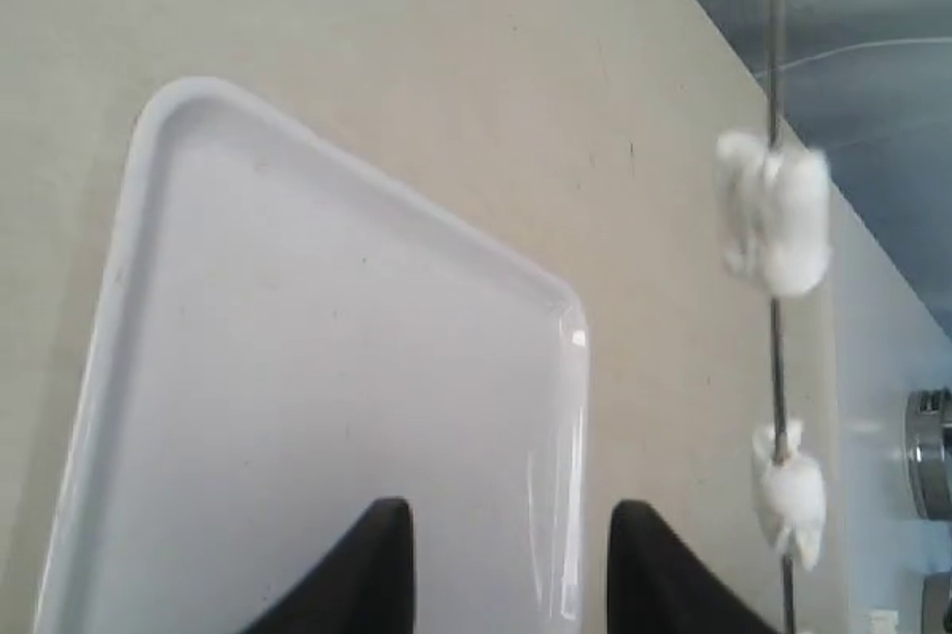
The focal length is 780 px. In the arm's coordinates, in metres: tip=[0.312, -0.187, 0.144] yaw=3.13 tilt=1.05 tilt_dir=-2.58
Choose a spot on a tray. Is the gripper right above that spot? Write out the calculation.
Tray: pixel (315, 345)
Where the gripper would land: (32, 511)
Offset right in the picture ≈ 0.089 m
Offset up in the picture ≈ 0.052 m
Picture right, in the arm's axes = (cos(yaw), sin(yaw)) = (cos(3.13), sin(3.13)) = (-1.000, 0.012)
Picture up, in the arm's axes = (-sin(yaw), cos(yaw)) = (-0.012, -1.000)
Move = offset right · picture right + offset up · picture up = 0.089 · (-1.000, 0.012) + 0.052 · (-0.012, -1.000) = (-0.090, -0.051) m
Target = tip + move = (0.312, -0.187) + (-0.090, -0.051) = (0.222, -0.238) m
Length of the move = √((-0.090)² + (-0.051)²) = 0.103 m
Lined up (within 0.02 m)? 0.103 ≥ 0.02, so no
